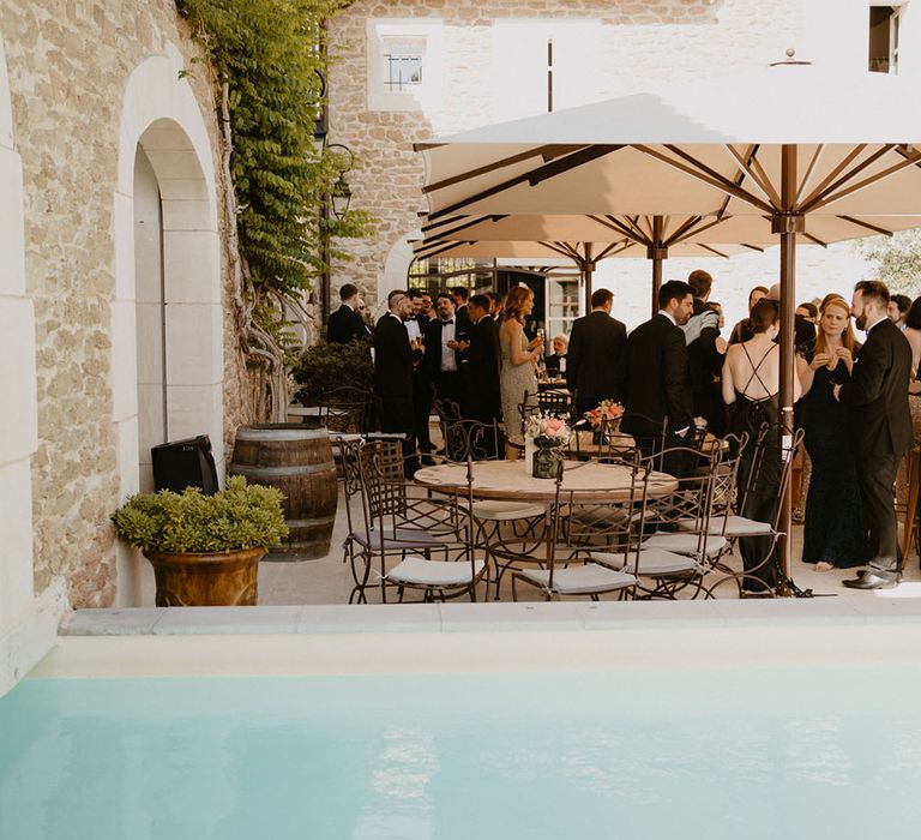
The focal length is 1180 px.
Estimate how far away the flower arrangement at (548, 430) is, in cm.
566.4
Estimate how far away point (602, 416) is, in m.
6.672
